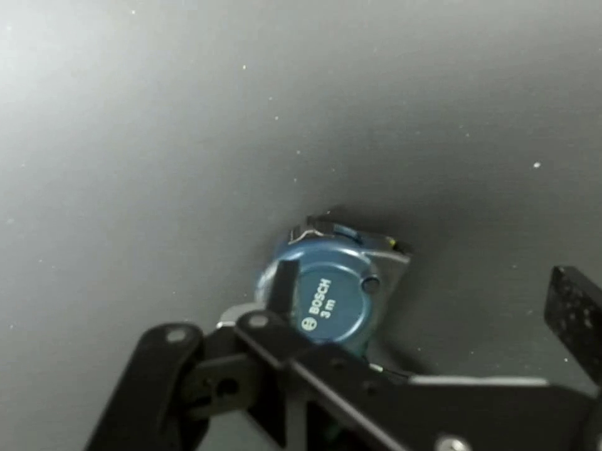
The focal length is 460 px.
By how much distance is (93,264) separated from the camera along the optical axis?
238 mm

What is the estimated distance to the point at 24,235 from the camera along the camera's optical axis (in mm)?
235

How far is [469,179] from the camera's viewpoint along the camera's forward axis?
210 mm

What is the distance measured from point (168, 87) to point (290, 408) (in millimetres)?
155

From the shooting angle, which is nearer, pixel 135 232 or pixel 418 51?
pixel 418 51

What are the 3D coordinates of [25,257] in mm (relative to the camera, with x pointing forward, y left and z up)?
(239, 135, -16)

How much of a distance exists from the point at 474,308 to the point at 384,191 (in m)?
0.082

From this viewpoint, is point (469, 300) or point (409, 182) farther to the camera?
point (469, 300)

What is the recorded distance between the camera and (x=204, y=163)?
216 millimetres

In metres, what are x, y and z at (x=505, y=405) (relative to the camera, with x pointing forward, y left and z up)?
(0.087, -0.040, -0.035)

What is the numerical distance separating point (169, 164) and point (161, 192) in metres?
0.015

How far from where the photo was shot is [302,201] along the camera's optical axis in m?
0.219

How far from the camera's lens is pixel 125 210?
227 mm

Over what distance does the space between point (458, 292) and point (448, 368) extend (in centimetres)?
4.8

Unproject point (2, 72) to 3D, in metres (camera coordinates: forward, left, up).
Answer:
(0.207, 0.125, 0.065)

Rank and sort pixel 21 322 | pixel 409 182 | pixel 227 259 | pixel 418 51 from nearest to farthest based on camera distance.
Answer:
pixel 418 51
pixel 409 182
pixel 227 259
pixel 21 322

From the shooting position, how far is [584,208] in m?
0.211

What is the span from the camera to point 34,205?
0.229 m

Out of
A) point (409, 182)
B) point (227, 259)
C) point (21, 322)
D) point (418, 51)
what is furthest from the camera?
point (21, 322)

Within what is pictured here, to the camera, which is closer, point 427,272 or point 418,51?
point 418,51

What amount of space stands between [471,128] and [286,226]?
0.320 ft

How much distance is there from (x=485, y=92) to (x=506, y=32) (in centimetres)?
2.5

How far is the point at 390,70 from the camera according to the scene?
0.641ft
